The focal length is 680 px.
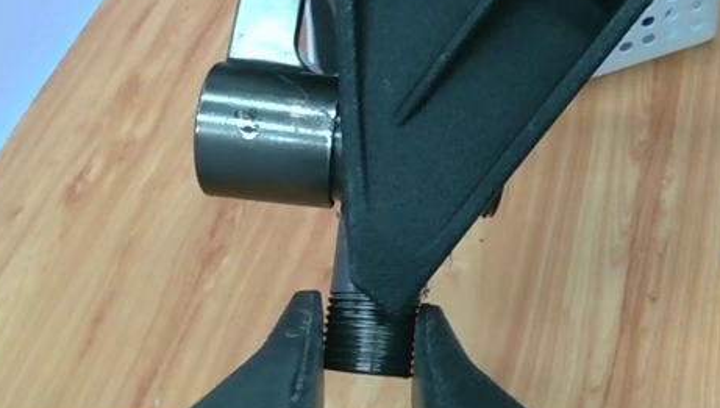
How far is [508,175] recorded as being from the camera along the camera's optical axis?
0.127 metres

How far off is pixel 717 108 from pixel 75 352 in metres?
0.481

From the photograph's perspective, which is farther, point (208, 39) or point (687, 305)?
point (208, 39)

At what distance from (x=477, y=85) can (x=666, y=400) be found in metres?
0.272

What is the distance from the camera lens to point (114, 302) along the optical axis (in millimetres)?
525

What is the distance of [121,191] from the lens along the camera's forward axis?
0.598 m

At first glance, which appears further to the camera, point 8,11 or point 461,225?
point 8,11

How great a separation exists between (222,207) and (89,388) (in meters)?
0.165

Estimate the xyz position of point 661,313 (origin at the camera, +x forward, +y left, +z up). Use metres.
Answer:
(0.359, -0.164, -0.060)

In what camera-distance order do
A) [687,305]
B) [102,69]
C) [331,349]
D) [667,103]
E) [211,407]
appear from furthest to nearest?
[102,69]
[667,103]
[687,305]
[331,349]
[211,407]

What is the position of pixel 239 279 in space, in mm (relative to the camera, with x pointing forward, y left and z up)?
(488, 87, -55)

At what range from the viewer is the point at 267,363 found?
4.07 inches

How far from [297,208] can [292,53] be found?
356mm

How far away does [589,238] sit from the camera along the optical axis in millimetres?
401

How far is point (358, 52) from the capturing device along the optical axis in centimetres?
13.3

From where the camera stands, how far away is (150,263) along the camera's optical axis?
21.00 inches

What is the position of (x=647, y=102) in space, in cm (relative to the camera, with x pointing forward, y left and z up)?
(44.0, -18.9, 6.6)

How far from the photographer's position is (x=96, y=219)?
0.591 metres

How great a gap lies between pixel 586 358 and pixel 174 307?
294 millimetres

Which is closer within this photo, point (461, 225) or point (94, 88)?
point (461, 225)

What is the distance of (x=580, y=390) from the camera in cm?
35.3

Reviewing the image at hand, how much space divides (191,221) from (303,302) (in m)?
0.422

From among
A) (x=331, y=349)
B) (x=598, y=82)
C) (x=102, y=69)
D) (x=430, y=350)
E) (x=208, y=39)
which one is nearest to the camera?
(x=430, y=350)
